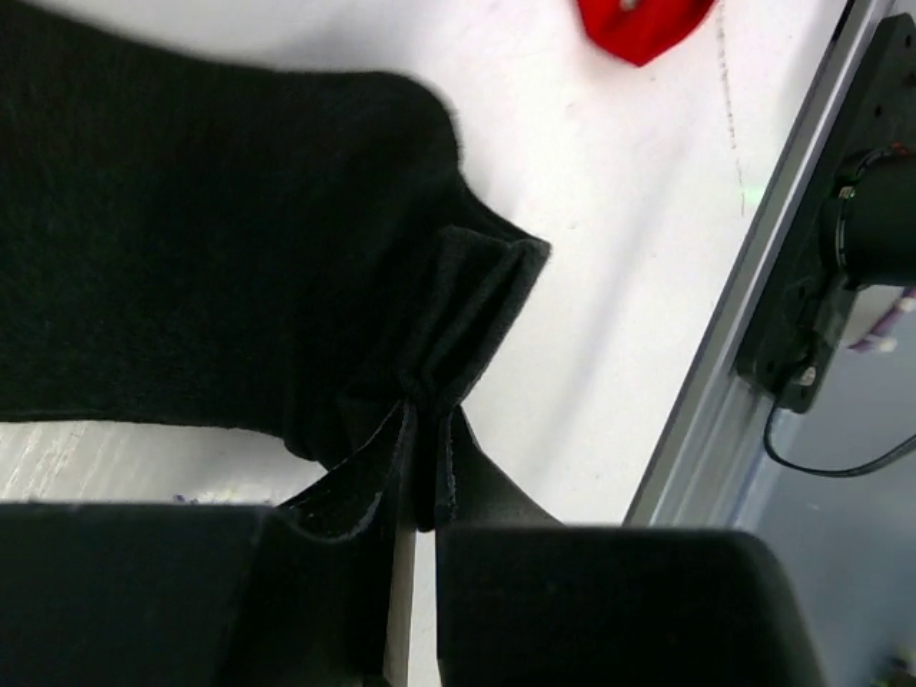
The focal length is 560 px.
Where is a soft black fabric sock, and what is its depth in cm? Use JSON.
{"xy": [244, 246], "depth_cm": 14.0}
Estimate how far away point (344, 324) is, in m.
0.15
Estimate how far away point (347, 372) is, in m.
0.15
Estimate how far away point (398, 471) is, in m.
0.10
